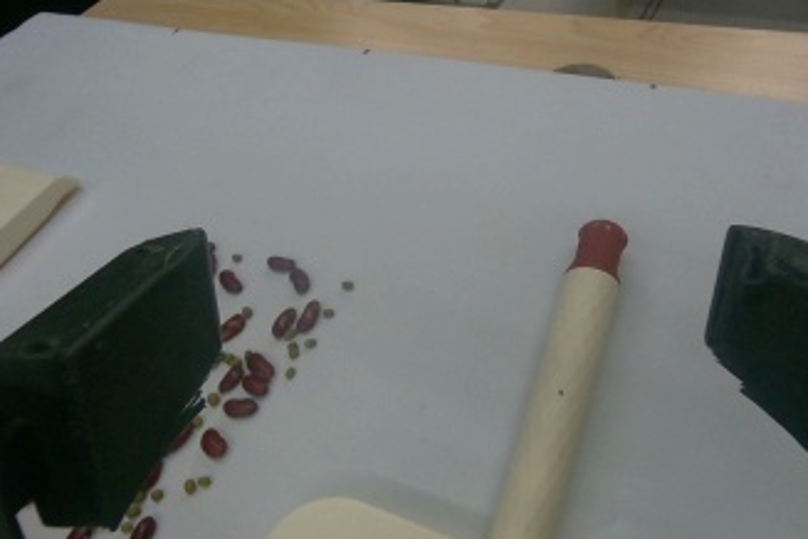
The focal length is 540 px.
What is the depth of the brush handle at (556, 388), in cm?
18.9
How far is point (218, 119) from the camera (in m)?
0.38
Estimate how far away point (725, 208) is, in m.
0.26
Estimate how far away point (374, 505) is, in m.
0.20
